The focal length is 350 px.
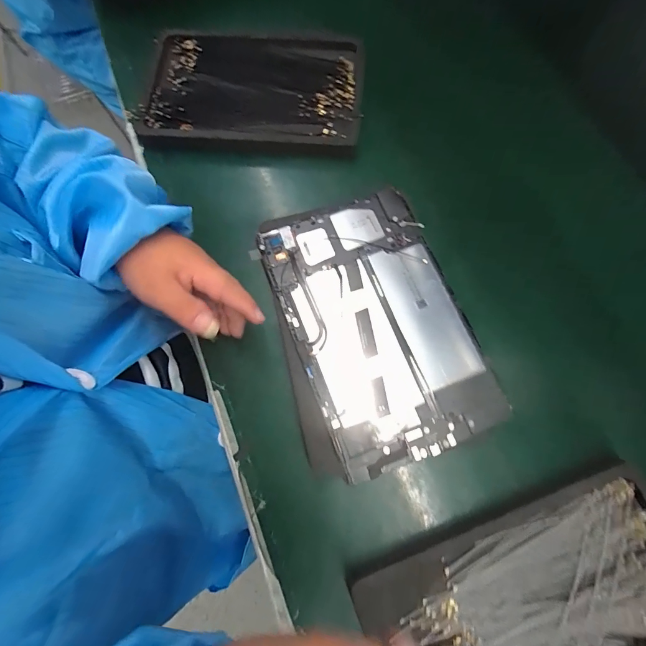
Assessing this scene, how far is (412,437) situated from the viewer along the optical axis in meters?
0.290

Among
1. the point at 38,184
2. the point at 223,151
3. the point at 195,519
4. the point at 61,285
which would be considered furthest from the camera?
the point at 223,151

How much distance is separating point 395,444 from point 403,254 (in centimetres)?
17.1

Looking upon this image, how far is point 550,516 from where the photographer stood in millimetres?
278

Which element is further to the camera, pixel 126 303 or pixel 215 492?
pixel 215 492

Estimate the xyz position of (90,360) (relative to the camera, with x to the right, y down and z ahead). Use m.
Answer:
(-0.158, 0.025, 0.241)

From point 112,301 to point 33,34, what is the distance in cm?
81.0

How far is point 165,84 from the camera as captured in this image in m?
0.413

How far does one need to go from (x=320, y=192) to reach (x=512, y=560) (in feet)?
1.272

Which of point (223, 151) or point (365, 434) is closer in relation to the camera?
point (365, 434)

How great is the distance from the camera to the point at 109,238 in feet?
0.802

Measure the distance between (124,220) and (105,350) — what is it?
0.093 meters

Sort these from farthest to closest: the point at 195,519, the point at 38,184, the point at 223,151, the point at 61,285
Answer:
1. the point at 223,151
2. the point at 195,519
3. the point at 38,184
4. the point at 61,285

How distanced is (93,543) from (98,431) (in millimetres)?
62

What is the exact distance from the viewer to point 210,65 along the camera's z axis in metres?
0.419

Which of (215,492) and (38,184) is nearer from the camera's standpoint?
(38,184)

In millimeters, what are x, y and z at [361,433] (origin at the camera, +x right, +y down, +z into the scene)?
(32, 92, 295)

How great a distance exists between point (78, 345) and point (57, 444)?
0.067 meters

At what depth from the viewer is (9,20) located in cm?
132.4

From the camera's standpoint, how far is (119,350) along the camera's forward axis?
0.267 m

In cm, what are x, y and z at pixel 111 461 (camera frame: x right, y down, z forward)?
(-13.6, 8.9, 22.7)

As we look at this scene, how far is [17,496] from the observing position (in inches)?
6.79

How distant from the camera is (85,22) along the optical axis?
0.687 metres
